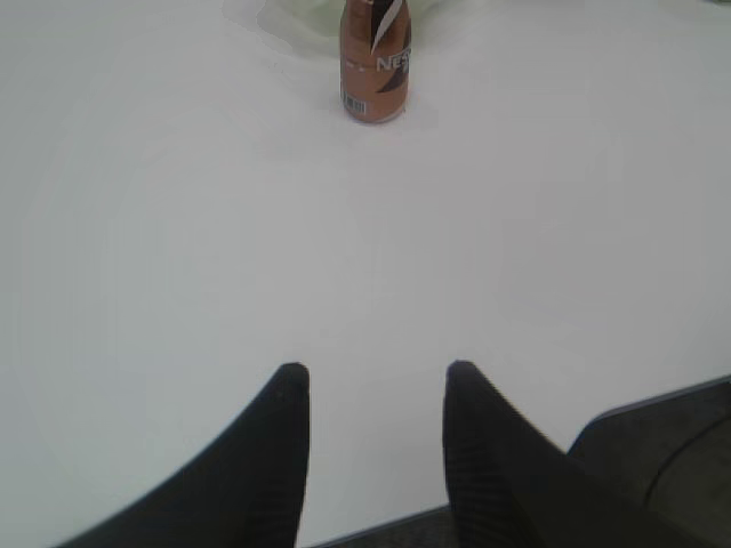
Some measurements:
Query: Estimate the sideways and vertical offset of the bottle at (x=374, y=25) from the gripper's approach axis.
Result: 0.001 meters to the right, then 0.081 meters up
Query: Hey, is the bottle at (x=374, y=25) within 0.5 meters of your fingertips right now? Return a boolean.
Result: true
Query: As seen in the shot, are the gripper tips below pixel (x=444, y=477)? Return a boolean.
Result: false
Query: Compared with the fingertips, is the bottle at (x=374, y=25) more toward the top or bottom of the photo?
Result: top
